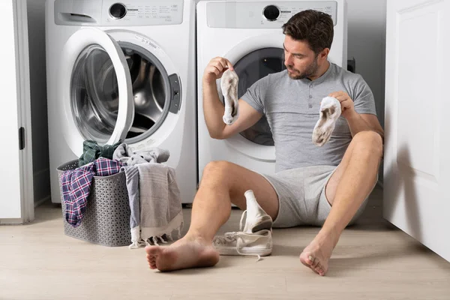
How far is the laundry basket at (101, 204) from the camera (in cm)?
183.0
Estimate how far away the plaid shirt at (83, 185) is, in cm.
183.2
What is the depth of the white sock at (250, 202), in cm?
173.9
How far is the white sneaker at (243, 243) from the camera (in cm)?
170.6
